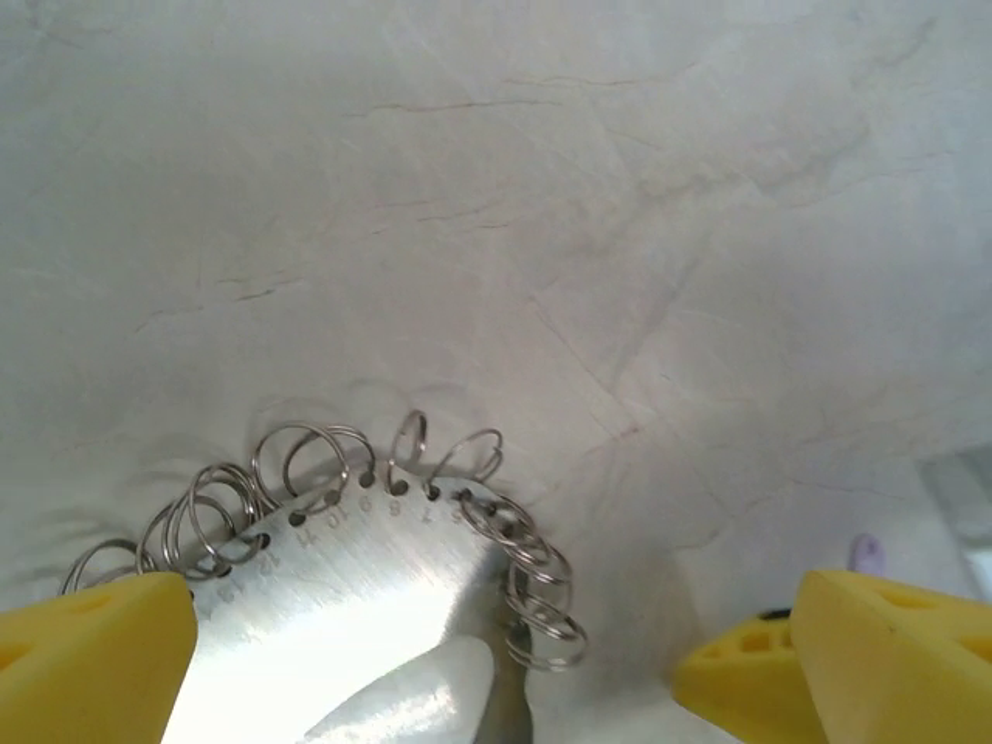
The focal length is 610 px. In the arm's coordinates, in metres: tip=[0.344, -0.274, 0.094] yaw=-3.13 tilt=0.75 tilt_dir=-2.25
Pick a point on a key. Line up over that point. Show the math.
Key: pixel (865, 551)
Where the gripper would land: (344, 536)
Gap right in the image ≈ 0.231 m
Gap up in the image ≈ -0.028 m
Image right, in the arm's axes = (cos(yaw), sin(yaw)) = (cos(-3.13), sin(-3.13)) = (-1.000, -0.012)
Image up, in the arm's axes = (-sin(yaw), cos(yaw)) = (0.012, -1.000)
Move = gap right × image right + gap up × image up = 0.231 × (-1.000, -0.012) + (-0.028) × (0.012, -1.000) = (-0.231, 0.025) m
New position = tip + move = (0.344, -0.274) + (-0.231, 0.025) = (0.113, -0.249) m
Length of the move = √((-0.231)² + 0.025²) = 0.232 m
Lined up already (within 0.02 m)? 0.232 ≥ 0.02, so no
